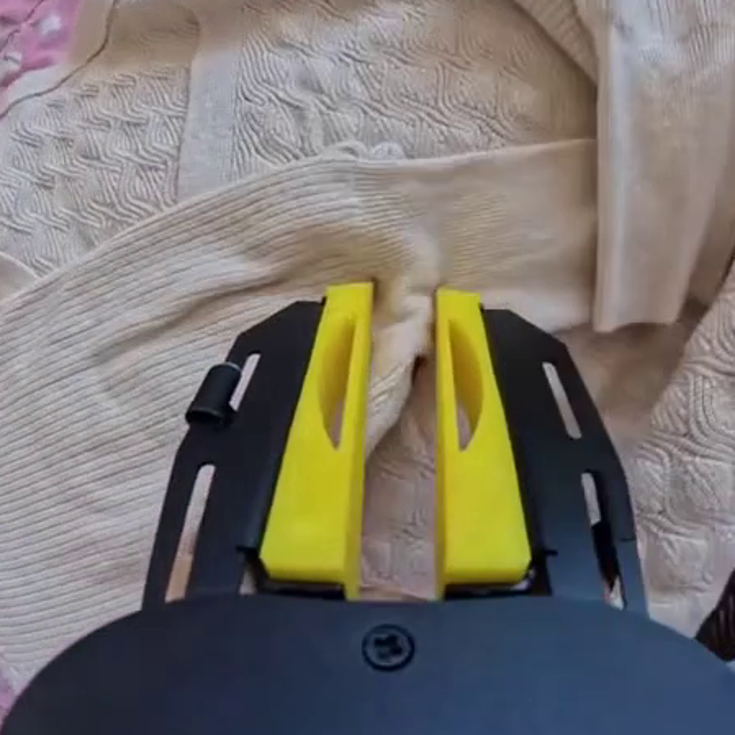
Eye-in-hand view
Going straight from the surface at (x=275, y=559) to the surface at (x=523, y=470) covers 4.3 cm.
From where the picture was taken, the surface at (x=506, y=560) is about 6.5 cm away.
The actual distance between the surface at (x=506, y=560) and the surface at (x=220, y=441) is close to 5.3 cm.
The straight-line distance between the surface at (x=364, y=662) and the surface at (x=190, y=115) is 22.2 cm.
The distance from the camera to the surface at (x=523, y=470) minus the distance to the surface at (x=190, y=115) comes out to -11.2 cm.
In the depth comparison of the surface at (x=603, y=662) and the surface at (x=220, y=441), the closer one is the surface at (x=603, y=662).
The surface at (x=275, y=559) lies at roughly 6.8 cm from the camera.
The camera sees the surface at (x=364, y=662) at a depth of 5.1 cm.
